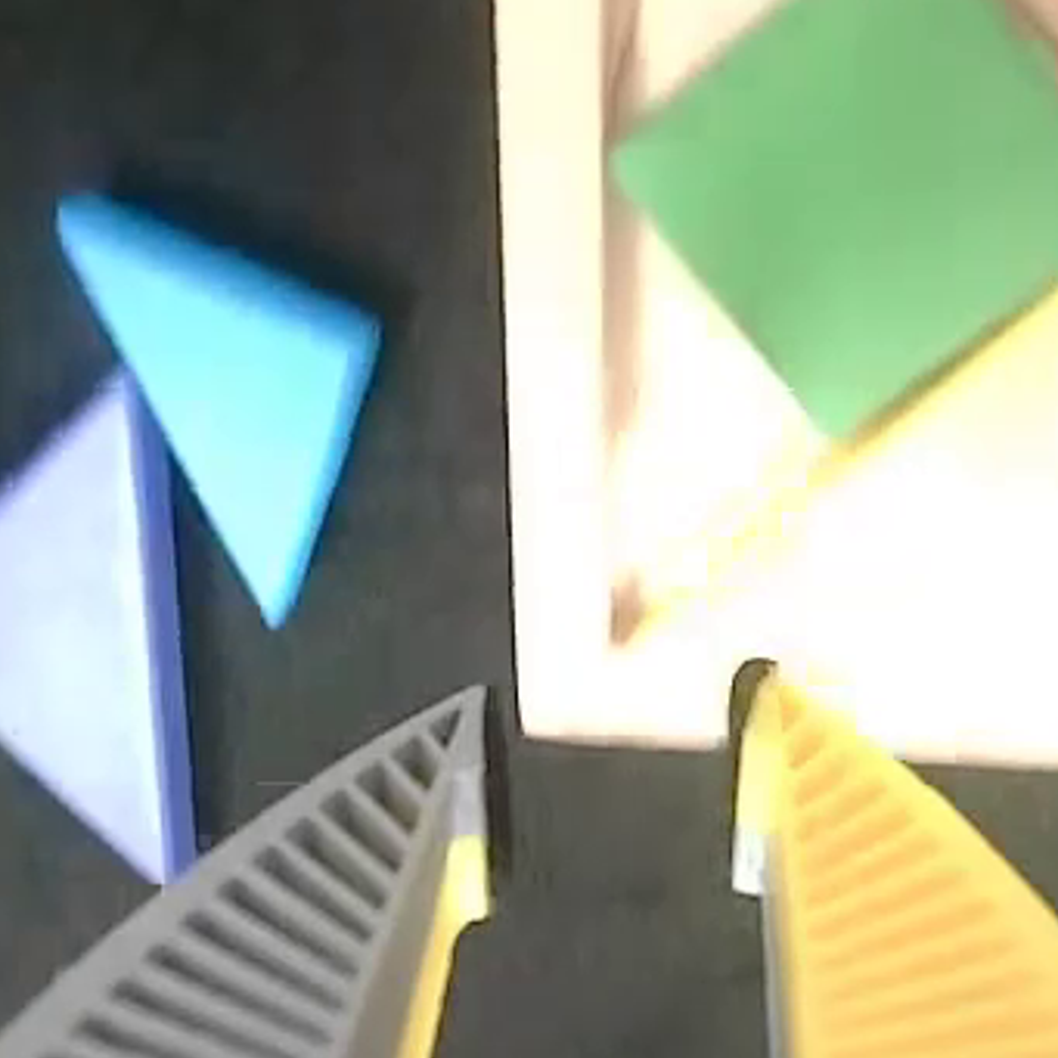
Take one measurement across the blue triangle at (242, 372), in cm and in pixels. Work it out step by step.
Real span ≈ 2.5 cm
Endpoints: (157, 420), (361, 308)
Span in pixels = √((361 − 157)² + (420 − 308)²) = 233 px
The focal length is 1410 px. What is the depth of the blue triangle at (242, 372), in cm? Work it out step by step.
Depth = focal length × real span ÷ span in pixels = 1410 × 2.5 ÷ 233 = 15.1 cm
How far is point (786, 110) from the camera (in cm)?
13.4
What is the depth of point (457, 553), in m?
0.161
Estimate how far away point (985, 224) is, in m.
0.136
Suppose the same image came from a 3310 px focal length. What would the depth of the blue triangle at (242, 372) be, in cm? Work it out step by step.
Depth = focal length × real span ÷ span in pixels = 3310 × 2.5 ÷ 233 = 35.5 cm
